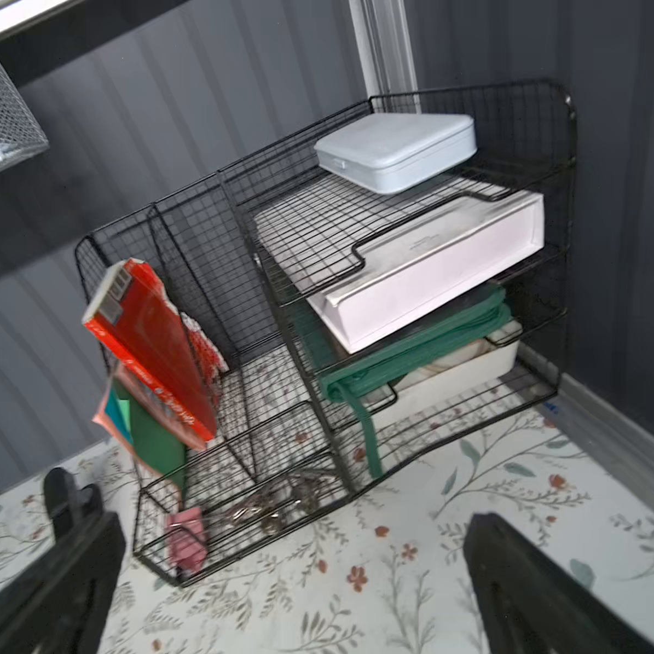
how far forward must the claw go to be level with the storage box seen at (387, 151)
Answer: 27.3 cm.
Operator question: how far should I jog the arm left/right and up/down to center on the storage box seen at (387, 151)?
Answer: Right: 7.3 cm / up: 6.9 cm.
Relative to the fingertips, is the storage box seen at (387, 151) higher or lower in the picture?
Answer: Higher.
